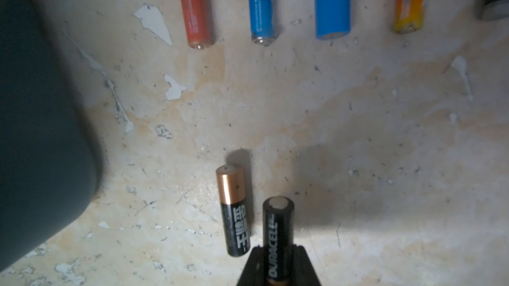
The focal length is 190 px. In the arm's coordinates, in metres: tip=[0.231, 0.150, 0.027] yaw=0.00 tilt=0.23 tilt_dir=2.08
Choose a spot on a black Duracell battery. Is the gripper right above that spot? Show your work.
Black Duracell battery: pixel (278, 232)
Going straight down, the gripper lands at: (270, 258)
Error right in the image ≈ 0.004 m
Error up in the image ≈ 0.024 m
Image right, in the arm's axes = (cos(yaw), sin(yaw)) = (cos(0.00), sin(0.00)) = (1.000, 0.000)
Image up, in the arm's axes = (-sin(yaw), cos(yaw)) = (0.000, 1.000)
Move = error right · image right + error up · image up = 0.004 · (1.000, 0.000) + 0.024 · (0.000, 1.000) = (0.004, 0.024) m
New position = tip + move = (0.231, 0.150) + (0.004, 0.024) = (0.235, 0.174) m
Length of the move = √(0.004² + 0.024²) = 0.024 m
Lined up (within 0.02 m)? 0.024 ≥ 0.02, so no
